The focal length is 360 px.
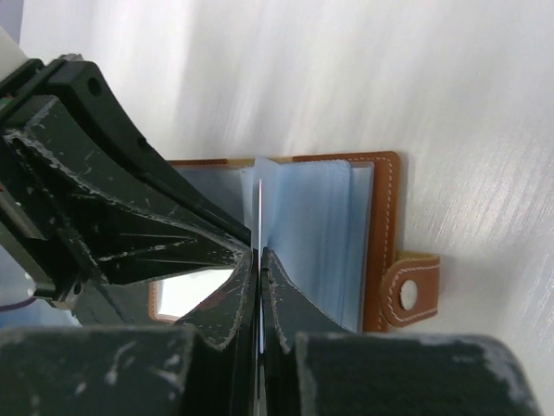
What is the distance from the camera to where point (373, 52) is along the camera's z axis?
0.162 meters

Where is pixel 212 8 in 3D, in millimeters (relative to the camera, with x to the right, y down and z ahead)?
(-43, -131, 237)

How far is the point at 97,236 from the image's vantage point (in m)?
0.168

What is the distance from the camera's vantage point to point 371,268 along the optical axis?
0.158 metres

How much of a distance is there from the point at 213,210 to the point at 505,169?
4.87 inches

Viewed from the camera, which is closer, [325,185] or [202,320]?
[202,320]

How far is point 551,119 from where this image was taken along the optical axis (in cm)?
12.0

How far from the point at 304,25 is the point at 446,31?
0.243 ft

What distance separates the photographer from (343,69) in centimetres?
17.2

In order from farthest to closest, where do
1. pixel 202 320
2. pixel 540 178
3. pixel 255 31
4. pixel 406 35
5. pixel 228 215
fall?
pixel 255 31 > pixel 228 215 > pixel 406 35 > pixel 540 178 > pixel 202 320

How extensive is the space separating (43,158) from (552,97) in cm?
17.6

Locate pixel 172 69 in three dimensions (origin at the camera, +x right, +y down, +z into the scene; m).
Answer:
(-0.077, -0.102, 0.267)

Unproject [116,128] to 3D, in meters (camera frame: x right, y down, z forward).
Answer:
(-0.070, -0.035, 0.156)

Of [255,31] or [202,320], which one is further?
[255,31]

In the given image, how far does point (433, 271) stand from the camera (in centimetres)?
13.8

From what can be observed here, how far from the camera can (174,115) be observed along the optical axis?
0.264 meters

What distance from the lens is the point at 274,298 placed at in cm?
9.3

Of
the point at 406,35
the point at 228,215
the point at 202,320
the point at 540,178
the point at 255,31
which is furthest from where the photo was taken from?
the point at 255,31

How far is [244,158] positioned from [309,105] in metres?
0.053

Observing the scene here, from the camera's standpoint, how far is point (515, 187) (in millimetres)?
127

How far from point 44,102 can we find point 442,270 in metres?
0.162

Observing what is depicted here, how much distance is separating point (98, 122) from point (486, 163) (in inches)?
5.98
